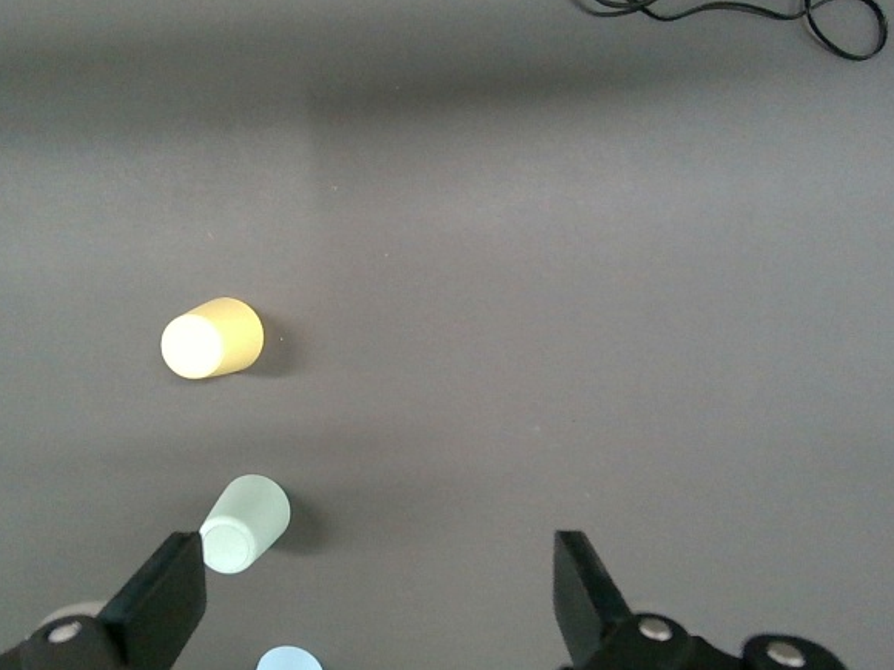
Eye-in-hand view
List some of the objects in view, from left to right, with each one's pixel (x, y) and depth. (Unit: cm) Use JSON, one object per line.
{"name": "yellow cylinder", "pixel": [222, 336], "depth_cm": 52.7}
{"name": "white round object", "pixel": [253, 510], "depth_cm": 56.8}

